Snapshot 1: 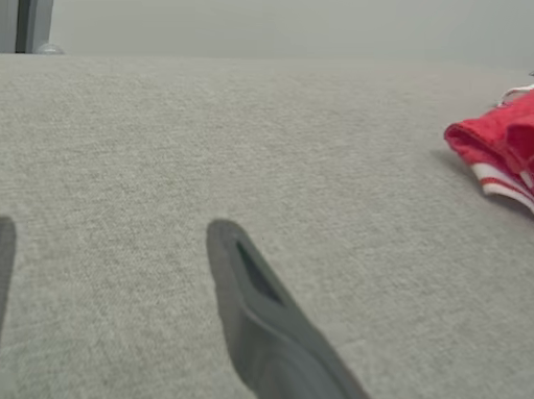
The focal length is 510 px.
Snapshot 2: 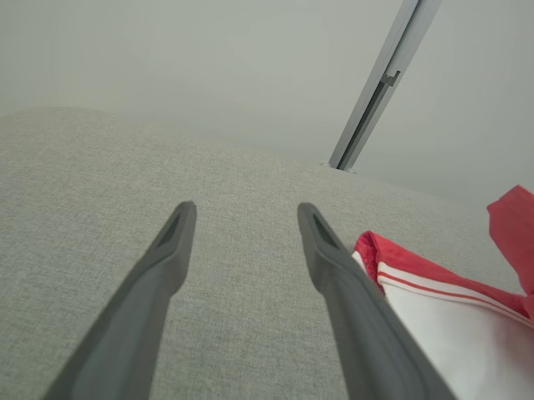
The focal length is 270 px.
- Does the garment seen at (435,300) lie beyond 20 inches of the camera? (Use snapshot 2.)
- no
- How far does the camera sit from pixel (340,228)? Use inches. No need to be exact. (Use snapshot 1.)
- Approximately 8 inches.
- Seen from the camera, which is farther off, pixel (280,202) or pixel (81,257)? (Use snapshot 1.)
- Pixel (280,202) is further.
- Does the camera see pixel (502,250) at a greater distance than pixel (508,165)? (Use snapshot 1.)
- no
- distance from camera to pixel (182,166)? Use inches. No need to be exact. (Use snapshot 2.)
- 13 inches from the camera.
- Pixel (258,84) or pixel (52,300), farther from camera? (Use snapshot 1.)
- That's pixel (258,84).
